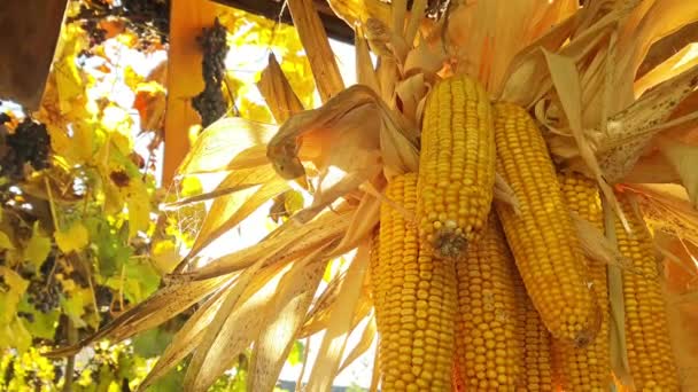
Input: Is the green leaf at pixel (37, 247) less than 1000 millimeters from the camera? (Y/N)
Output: N
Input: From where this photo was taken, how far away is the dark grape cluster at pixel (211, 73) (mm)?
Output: It's about 1777 millimeters away.
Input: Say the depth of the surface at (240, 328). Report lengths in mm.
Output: Roughly 1263 millimeters from the viewpoint.
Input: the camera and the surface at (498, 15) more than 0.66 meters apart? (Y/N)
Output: Y
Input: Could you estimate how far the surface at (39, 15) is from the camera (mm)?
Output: The depth is 1594 millimeters.
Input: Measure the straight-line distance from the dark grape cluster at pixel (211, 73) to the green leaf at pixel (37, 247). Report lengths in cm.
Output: Just about 69.4 centimeters.
